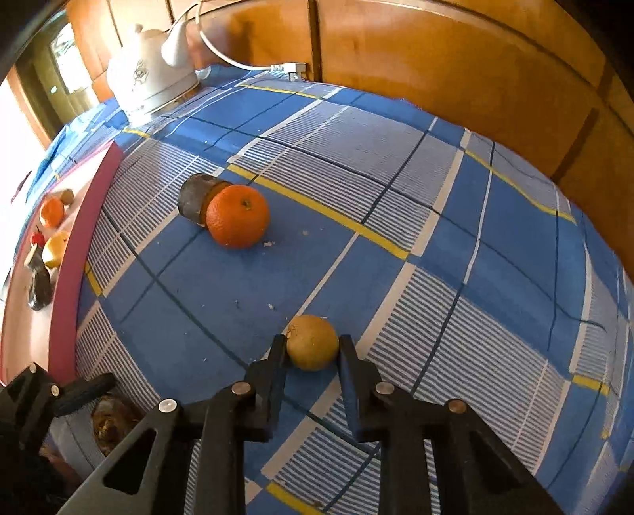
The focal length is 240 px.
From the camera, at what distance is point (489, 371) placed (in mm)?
109

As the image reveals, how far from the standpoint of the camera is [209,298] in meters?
0.139

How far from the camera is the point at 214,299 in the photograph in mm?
138

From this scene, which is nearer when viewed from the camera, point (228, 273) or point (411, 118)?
point (228, 273)

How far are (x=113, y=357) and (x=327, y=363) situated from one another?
0.145m

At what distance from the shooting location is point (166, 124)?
0.245 m

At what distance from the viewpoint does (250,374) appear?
0.278 ft

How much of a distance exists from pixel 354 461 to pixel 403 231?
14.1cm

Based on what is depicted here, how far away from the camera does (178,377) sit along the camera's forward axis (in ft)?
0.384

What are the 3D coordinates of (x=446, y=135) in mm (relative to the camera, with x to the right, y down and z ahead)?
(143, -150, 197)

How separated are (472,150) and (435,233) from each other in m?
0.137

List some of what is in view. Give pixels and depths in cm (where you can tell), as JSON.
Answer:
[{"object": "small yellow-tan round fruit", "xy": [312, 344], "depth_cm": 10.2}, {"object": "white kettle", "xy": [150, 82]}, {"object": "orange", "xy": [238, 216], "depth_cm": 12.9}]

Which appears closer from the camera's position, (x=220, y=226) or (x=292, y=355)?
(x=292, y=355)

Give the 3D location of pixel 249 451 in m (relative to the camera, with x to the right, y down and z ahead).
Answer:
(-0.032, 0.091, 0.099)

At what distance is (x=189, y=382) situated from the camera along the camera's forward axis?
11.6 centimetres

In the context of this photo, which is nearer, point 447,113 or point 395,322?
point 395,322

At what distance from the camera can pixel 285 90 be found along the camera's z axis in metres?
0.258

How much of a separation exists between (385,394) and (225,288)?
10.9 cm
